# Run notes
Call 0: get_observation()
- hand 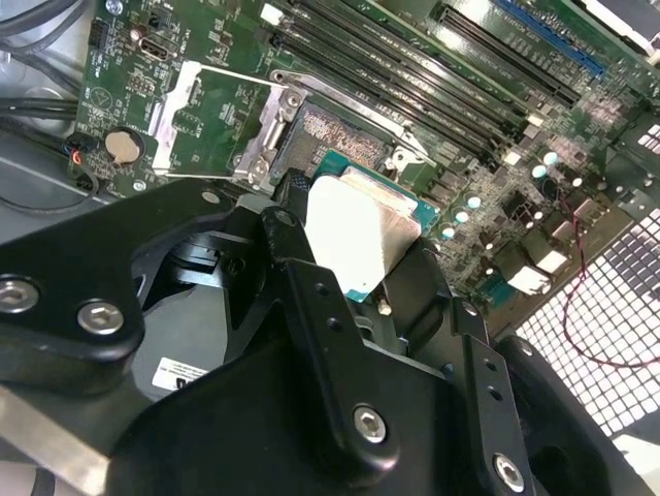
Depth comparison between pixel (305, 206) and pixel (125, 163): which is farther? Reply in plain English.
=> Pixel (125, 163) is more distant.
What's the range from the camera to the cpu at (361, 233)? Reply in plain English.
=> About 5.7 inches from the camera.
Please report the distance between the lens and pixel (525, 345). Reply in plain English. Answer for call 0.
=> Roughly 4.4 inches.
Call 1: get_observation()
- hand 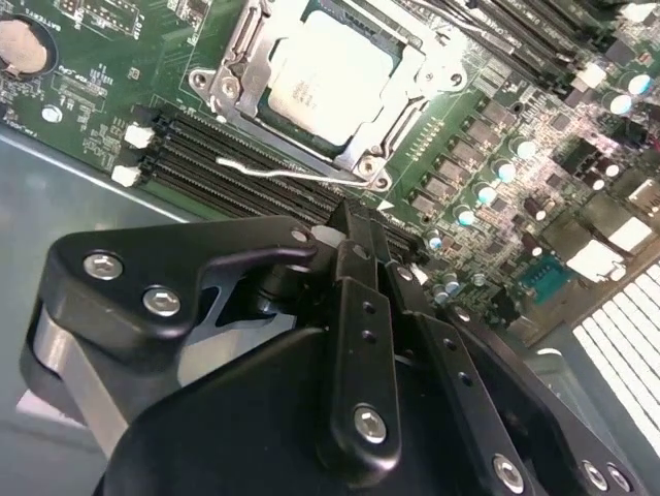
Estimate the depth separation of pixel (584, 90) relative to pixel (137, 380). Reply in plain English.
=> It's 3.7 inches deeper.
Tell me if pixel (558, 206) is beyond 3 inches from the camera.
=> yes
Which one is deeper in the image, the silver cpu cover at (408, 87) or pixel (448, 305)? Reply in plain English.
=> I'd go with the silver cpu cover at (408, 87).
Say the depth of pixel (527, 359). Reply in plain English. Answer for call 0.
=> About 4.2 inches from the camera.
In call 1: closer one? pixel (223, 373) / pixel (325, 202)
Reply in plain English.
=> Pixel (223, 373) sits closer.
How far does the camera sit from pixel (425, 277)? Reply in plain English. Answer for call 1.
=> Roughly 8.3 inches.
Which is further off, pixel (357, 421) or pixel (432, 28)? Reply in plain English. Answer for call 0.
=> The more distant is pixel (432, 28).
